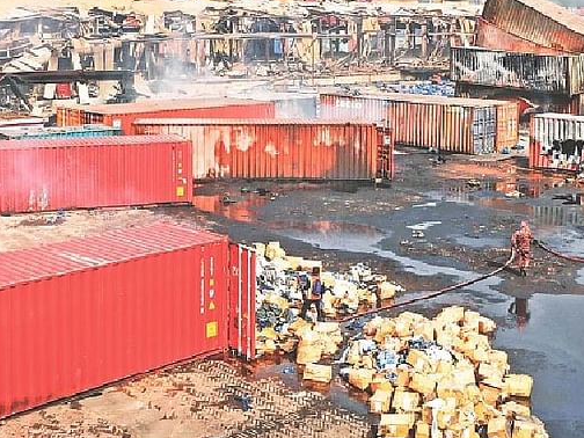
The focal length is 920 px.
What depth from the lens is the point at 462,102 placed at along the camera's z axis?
56097 millimetres

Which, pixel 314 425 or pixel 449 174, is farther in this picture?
pixel 449 174

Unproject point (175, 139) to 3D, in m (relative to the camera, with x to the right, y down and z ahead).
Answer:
(-4.90, -3.35, 39.15)

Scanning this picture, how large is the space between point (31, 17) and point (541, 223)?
5667 cm

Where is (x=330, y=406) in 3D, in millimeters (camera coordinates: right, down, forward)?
(825, 3962, 19501)

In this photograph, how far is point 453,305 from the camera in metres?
26.7

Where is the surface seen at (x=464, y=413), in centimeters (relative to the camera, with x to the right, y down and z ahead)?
(337, 380, 1787)

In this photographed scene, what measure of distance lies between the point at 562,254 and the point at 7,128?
27.5m

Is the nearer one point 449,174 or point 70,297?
point 70,297

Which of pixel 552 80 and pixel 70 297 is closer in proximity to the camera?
pixel 70 297

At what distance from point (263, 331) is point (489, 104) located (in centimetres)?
3604

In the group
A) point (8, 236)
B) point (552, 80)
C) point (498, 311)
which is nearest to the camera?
point (498, 311)

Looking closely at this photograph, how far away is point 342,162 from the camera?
4544 centimetres

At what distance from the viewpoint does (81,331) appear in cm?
1887

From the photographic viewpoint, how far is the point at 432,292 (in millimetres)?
28002

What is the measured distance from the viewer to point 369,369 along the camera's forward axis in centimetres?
2077

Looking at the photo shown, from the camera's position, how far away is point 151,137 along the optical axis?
39975mm

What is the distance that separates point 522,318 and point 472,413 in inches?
332

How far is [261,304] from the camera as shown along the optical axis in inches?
950

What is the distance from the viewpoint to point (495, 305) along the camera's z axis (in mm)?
26837

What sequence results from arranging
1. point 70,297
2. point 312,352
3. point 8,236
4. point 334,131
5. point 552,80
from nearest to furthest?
point 70,297
point 312,352
point 8,236
point 334,131
point 552,80

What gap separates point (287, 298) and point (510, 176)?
2658 centimetres

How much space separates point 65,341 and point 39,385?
0.97 meters
